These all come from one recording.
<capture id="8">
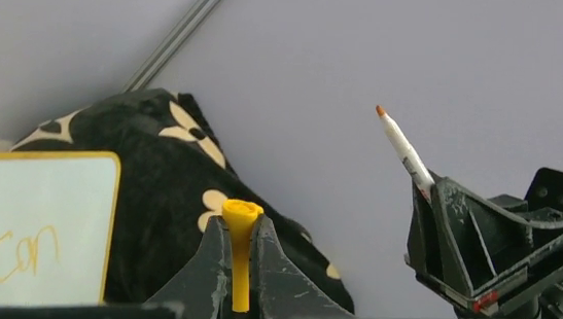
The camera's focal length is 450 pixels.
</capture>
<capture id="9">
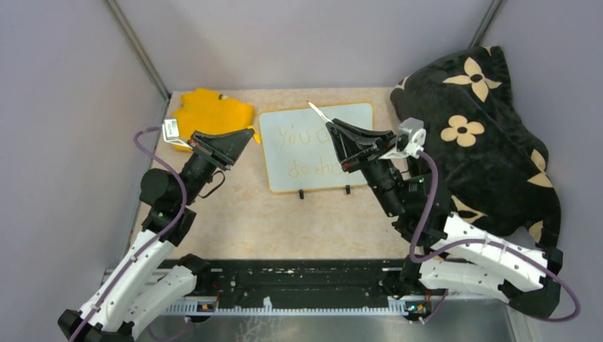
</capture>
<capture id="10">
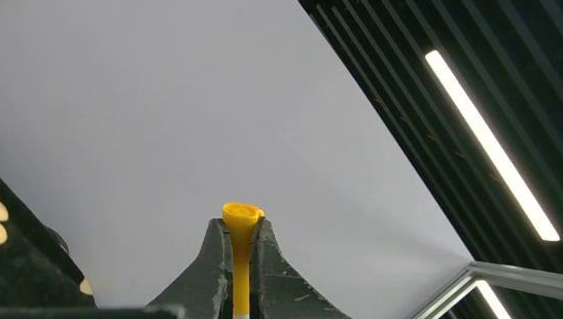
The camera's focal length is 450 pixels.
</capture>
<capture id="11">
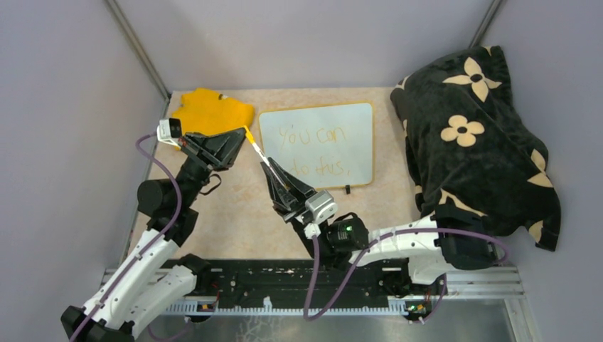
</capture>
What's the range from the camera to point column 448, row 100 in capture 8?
82.0 centimeters

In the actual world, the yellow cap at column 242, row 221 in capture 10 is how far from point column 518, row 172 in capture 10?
252.3 centimeters

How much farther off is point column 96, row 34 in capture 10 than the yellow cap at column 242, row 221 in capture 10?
70.9 centimeters

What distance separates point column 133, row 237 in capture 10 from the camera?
82.1 centimeters

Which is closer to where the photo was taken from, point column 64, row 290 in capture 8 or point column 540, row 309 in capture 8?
point column 540, row 309 in capture 8

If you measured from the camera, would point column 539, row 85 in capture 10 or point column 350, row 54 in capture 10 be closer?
point column 539, row 85 in capture 10

